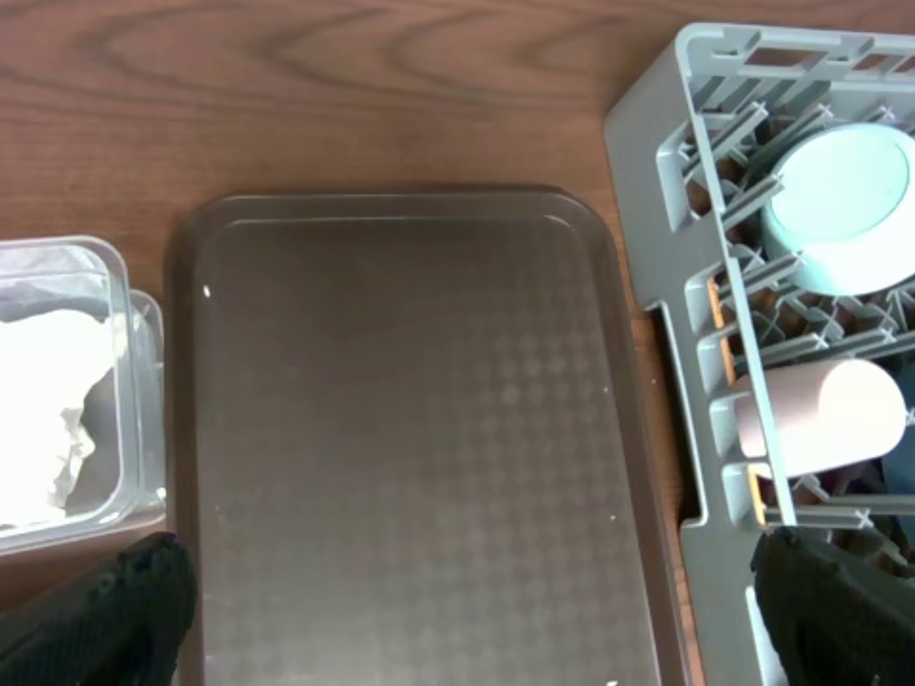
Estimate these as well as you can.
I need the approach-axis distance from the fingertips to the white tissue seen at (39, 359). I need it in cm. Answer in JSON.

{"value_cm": 21.9}

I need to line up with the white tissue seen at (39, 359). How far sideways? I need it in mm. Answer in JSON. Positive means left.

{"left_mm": 230}

